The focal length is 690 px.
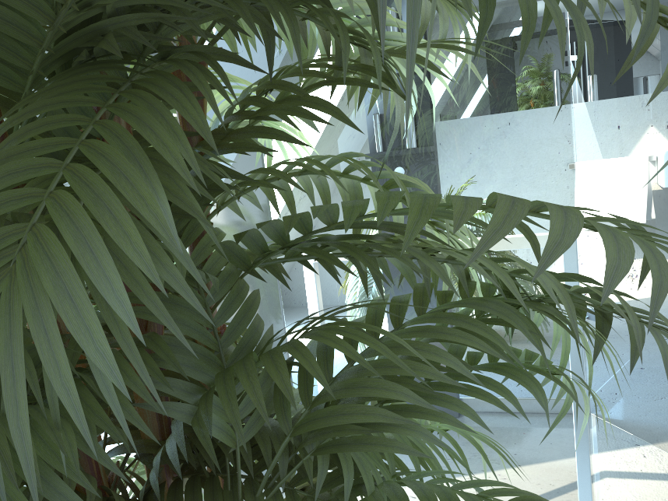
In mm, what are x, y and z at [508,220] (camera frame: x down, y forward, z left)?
(-15, 354, -89)

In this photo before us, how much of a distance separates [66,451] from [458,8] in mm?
494

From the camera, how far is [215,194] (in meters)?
0.59

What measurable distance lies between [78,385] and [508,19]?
4.56 feet

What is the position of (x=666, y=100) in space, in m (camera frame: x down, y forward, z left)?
(-0.44, 2.07, -0.97)

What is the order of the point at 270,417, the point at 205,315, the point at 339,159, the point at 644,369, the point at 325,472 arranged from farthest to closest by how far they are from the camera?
the point at 644,369, the point at 270,417, the point at 339,159, the point at 325,472, the point at 205,315

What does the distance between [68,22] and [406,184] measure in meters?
0.35

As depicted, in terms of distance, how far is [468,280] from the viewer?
673mm

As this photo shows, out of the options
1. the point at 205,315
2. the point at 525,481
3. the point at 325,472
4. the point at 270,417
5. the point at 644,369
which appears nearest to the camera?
the point at 205,315

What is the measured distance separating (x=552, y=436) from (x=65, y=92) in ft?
5.09

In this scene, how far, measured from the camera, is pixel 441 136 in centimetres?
166

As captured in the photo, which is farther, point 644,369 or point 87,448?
point 644,369

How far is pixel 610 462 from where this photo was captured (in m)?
2.25

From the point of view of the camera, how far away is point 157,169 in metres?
0.47

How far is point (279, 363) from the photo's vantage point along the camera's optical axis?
0.45 metres

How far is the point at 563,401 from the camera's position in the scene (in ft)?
5.48

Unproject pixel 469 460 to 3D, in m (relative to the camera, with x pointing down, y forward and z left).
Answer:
(0.54, 1.77, -0.35)

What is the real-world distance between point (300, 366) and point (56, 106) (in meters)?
0.29

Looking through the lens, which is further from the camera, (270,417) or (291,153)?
(291,153)

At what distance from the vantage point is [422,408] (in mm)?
565

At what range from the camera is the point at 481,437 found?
705 mm

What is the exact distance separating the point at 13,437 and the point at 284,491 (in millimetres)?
337

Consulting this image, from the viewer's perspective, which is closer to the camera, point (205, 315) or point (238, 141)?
point (205, 315)
